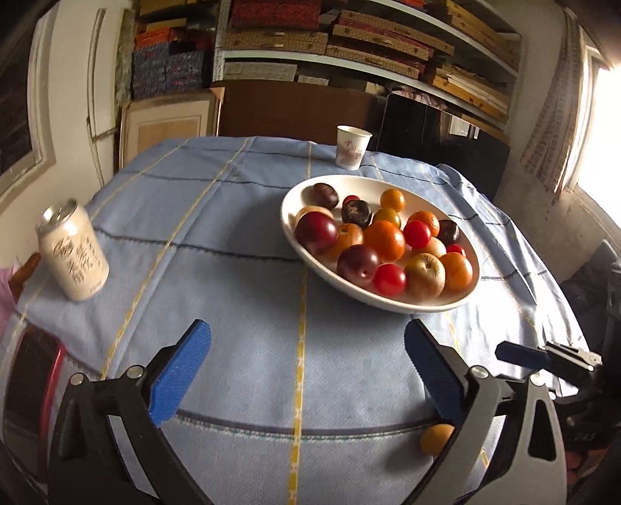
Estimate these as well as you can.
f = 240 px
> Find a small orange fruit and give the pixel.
column 434, row 439
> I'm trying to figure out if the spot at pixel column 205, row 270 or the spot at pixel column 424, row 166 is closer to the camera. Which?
The spot at pixel column 205, row 270
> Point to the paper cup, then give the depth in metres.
column 352, row 147, 0.44 m
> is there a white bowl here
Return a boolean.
True
